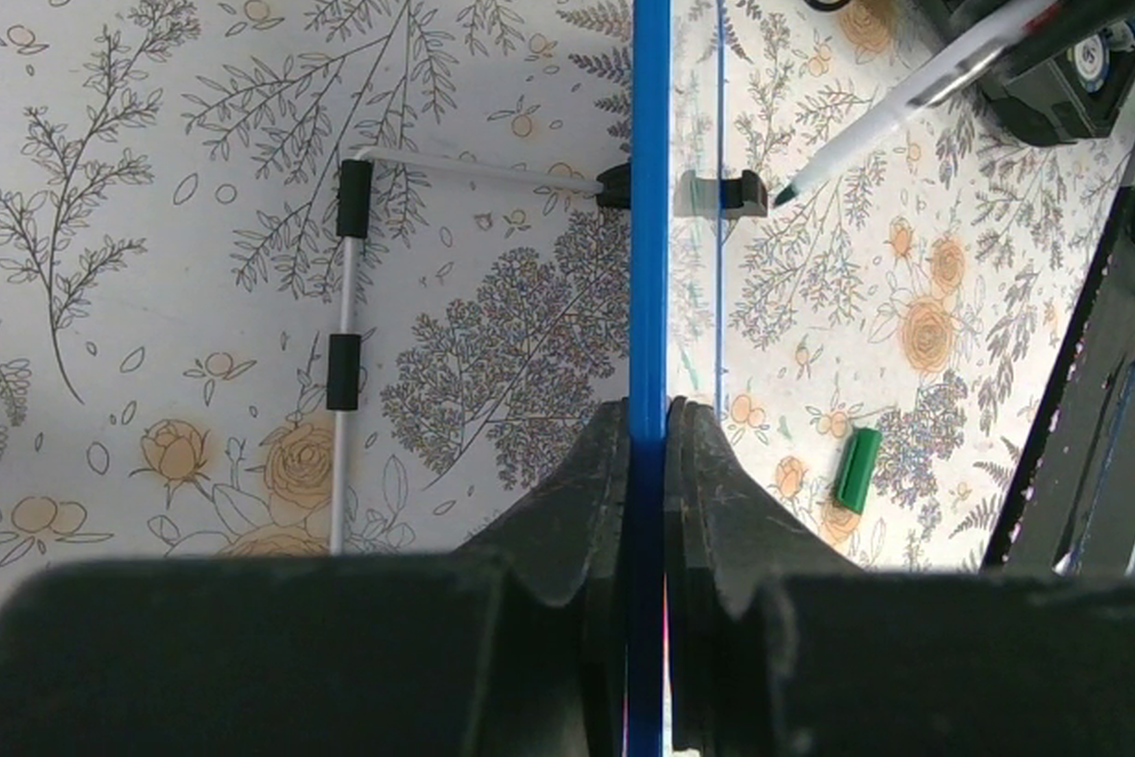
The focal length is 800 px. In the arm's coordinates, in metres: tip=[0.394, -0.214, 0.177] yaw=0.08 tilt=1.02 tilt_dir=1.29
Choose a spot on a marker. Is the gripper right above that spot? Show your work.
Marker: at (1010, 23)
Going straight down, the gripper lands at: (436, 389)
Gap right in the picture ≈ 0.078 m
Gap up in the picture ≈ 0.087 m
Picture right, in the arm's axes = (cos(yaw), sin(yaw)) = (cos(0.08), sin(0.08)) = (0.997, 0.080)
Picture up, in the arm's axes = (-sin(yaw), cos(yaw)) = (-0.080, 0.997)
Move = gap right · picture right + gap up · picture up = 0.078 · (0.997, 0.080) + 0.087 · (-0.080, 0.997) = (0.071, 0.093) m
New position = tip + move = (0.394, -0.214) + (0.071, 0.093) = (0.465, -0.121) m
Length of the move = √(0.071² + 0.093²) = 0.117 m
Lined up (within 0.02 m)? 0.117 ≥ 0.02, so no
